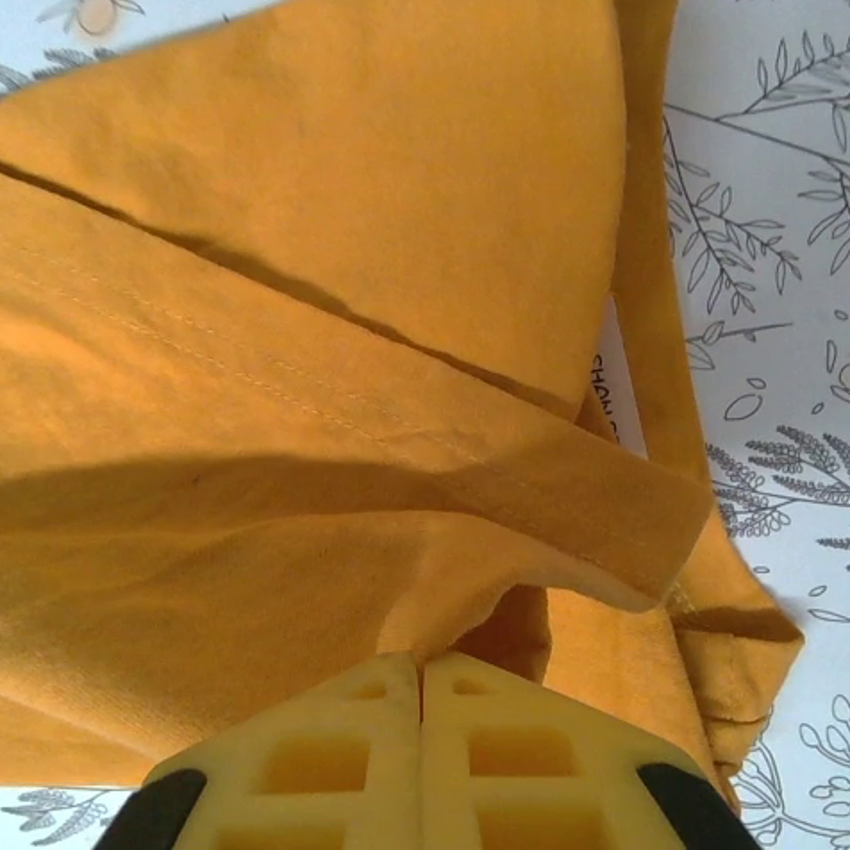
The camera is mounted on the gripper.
axial distance tip to the shirt at (281, 350) (millimeters):
87
the white neck label at (615, 395) observed depth (millimeters):
163
planar fingertip move to the shirt at (281, 350) (millimeters):
left by 31; up by 17
lateral gap from the fingertips to the white neck label at (615, 395) (millimeters):
right by 47
